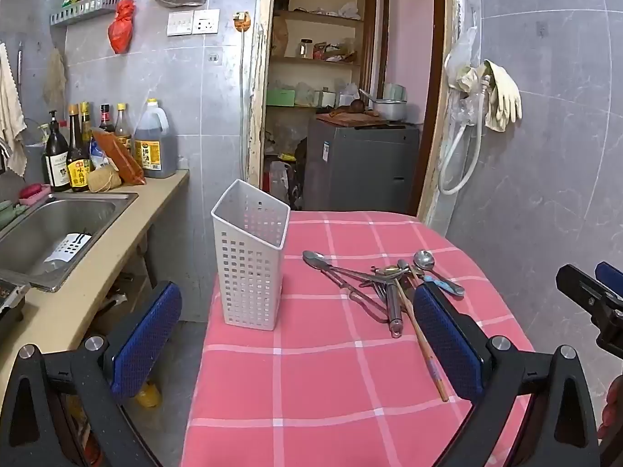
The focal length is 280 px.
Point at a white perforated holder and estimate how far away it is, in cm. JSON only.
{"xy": [253, 259], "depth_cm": 30.1}
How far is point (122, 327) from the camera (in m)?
0.068
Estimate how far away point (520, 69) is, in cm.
63.7
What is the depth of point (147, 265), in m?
1.048
